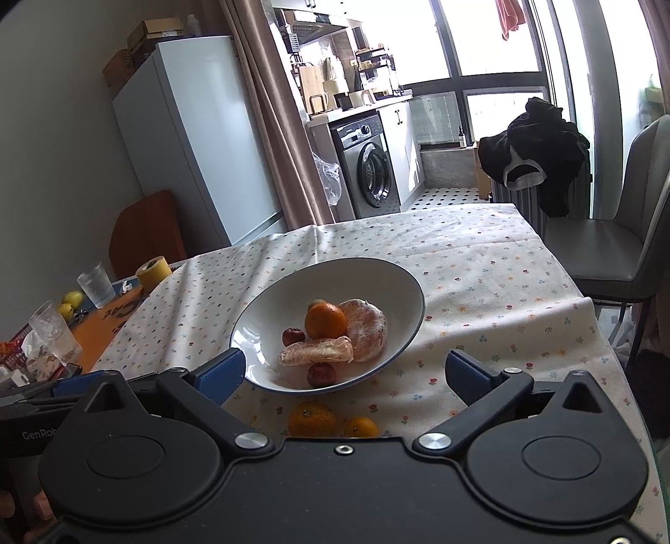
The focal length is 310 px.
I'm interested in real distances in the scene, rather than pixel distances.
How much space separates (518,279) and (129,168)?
1594 mm

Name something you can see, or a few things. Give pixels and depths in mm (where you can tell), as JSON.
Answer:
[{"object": "glass", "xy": [96, 285]}, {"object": "grey chair", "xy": [620, 234]}, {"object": "white bowl", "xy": [268, 310], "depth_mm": 373}, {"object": "yellow tape roll", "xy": [153, 270], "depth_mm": 597}]

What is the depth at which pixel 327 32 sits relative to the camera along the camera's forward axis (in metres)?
1.91

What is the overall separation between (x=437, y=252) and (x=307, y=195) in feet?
3.51

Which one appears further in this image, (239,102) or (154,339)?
(239,102)

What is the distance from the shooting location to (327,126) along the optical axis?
5.147ft

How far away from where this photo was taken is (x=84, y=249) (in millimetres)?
1042

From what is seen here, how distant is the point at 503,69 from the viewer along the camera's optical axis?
1.93 meters

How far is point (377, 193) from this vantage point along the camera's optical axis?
2036 millimetres

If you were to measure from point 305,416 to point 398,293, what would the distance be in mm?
169

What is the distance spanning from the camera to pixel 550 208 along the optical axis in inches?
39.44

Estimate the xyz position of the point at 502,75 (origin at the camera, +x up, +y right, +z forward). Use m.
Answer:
(1.673, 1.327, 1.965)

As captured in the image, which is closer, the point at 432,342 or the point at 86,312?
the point at 432,342

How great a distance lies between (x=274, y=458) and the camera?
52 millimetres

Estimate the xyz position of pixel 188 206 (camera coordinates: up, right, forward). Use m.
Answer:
(0.280, -0.620, 1.122)

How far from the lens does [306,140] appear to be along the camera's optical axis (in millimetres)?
1334

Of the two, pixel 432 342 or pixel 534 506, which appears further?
pixel 432 342

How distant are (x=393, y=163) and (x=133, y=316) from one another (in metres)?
2.10
